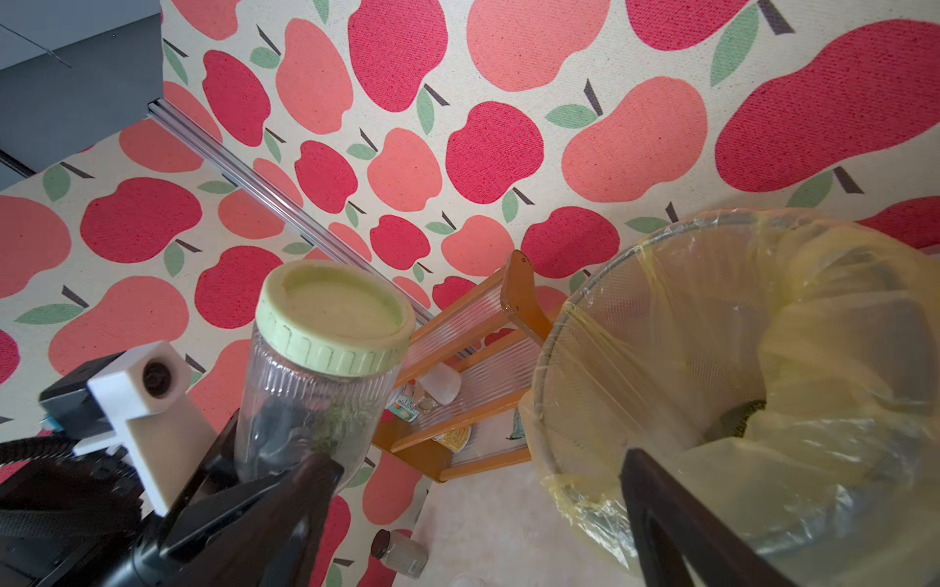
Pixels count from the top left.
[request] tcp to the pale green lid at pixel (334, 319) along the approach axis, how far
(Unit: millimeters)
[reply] About 79 mm.
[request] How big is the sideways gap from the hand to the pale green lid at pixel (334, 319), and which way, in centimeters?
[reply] 7.2 cm left.
